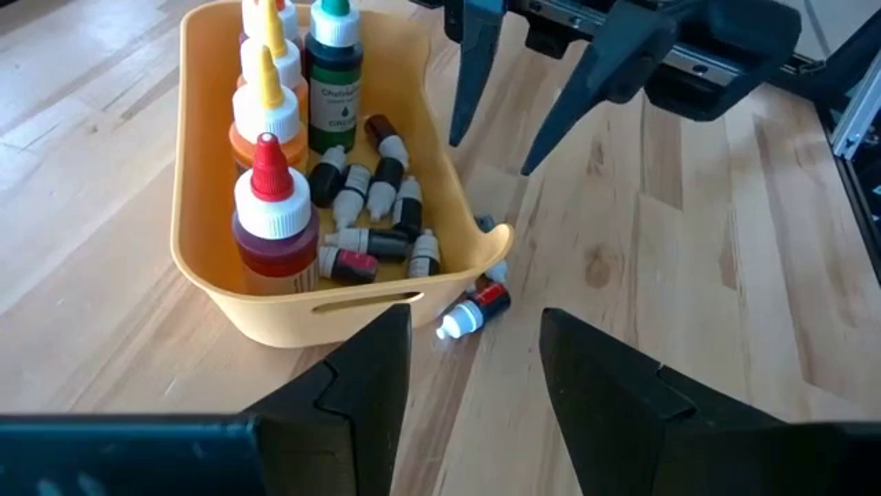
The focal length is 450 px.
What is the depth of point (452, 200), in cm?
25.1
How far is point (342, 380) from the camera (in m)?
0.07
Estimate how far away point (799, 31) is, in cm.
17.6
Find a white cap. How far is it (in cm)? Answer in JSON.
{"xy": [270, 219], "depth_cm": 16.5}
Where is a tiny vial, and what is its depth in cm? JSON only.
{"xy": [485, 303], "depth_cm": 25.8}
